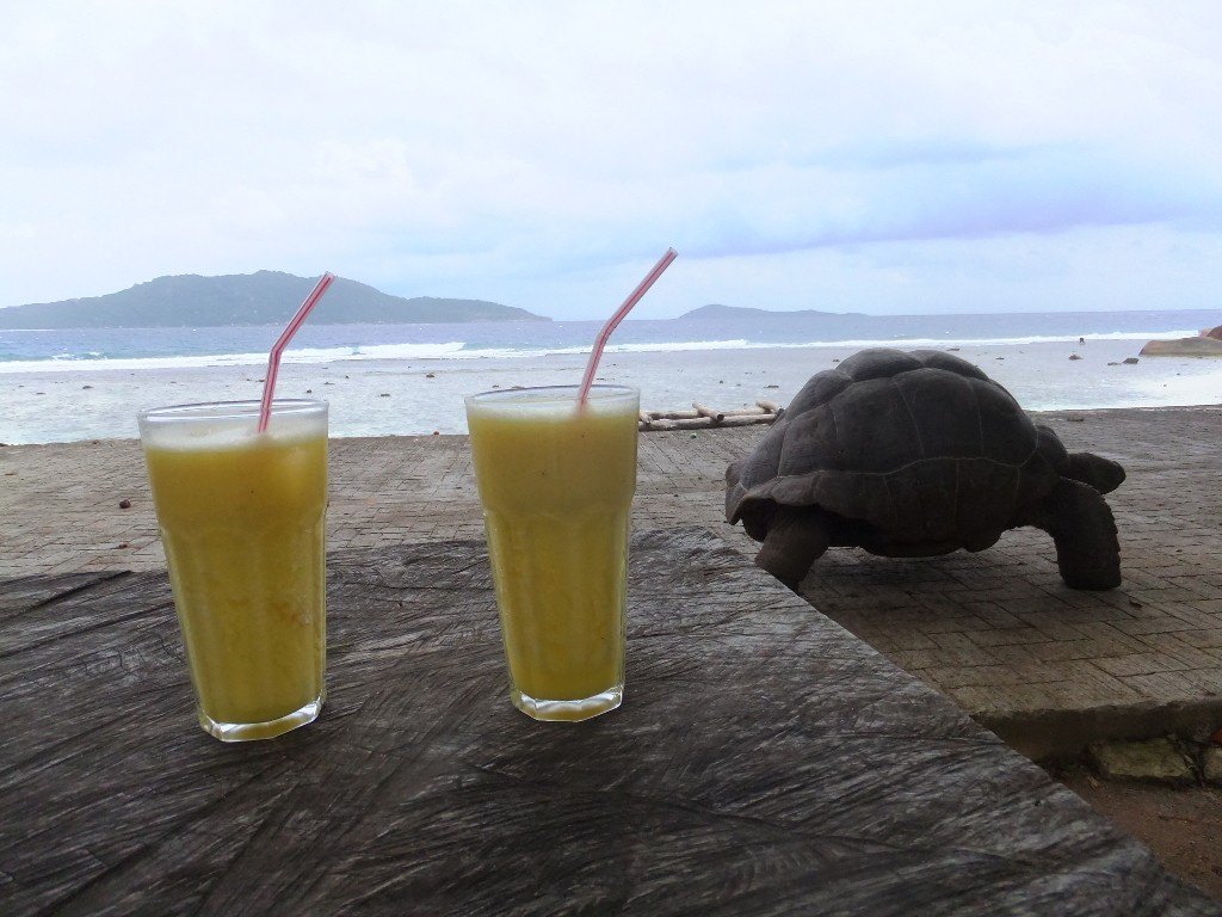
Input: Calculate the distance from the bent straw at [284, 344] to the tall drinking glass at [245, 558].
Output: 10.4 centimetres
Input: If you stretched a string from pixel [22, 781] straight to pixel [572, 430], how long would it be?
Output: 29.0 centimetres
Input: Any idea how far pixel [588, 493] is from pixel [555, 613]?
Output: 6.0 centimetres
